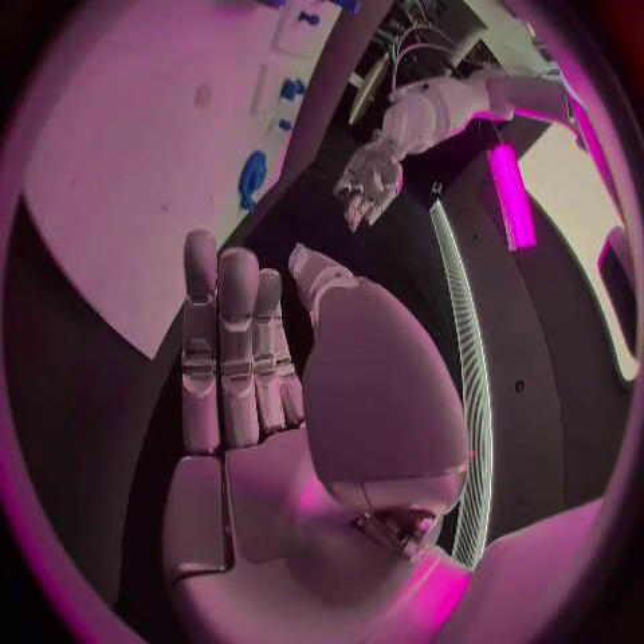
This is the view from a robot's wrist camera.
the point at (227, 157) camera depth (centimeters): 16
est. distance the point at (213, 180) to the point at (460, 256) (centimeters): 297
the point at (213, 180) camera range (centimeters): 16
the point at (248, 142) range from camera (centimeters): 18
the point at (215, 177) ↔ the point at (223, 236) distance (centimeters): 11
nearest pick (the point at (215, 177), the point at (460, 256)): point at (215, 177)
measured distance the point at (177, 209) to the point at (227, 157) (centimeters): 8
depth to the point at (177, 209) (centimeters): 13
